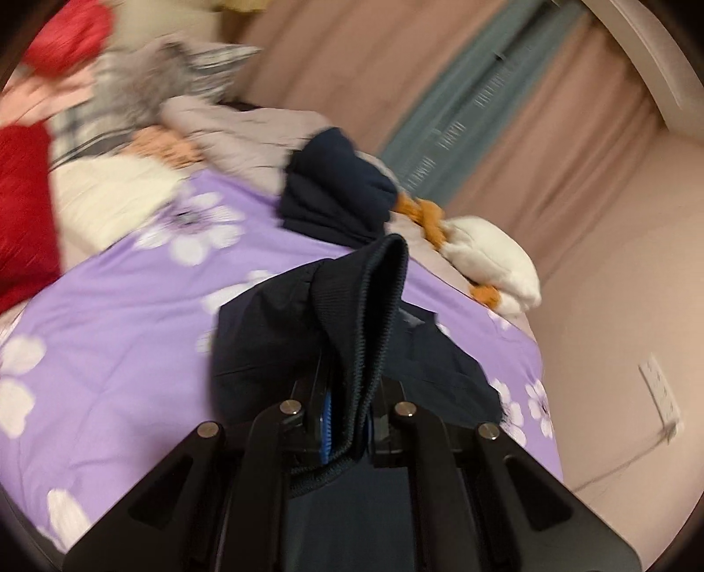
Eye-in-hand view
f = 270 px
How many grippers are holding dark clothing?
Two grippers are holding it.
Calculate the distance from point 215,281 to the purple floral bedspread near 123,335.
18.8cm
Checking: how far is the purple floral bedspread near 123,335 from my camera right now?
25.9cm
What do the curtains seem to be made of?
Fabric
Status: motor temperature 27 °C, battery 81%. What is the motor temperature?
The motor temperature is 27 °C.
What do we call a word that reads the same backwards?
A palindrome
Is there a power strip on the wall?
Yes, a white one is on the wall at the right.
